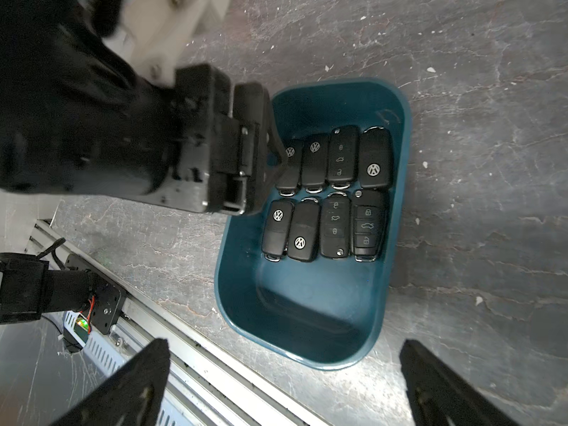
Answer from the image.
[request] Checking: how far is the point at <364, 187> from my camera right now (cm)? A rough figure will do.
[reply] 25
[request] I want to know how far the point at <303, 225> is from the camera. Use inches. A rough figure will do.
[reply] 11
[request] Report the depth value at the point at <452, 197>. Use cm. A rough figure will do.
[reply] 23
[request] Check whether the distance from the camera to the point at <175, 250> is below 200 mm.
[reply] no
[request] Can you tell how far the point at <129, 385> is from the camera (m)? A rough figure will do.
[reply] 0.07
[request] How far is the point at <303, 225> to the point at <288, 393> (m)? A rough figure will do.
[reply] 0.17
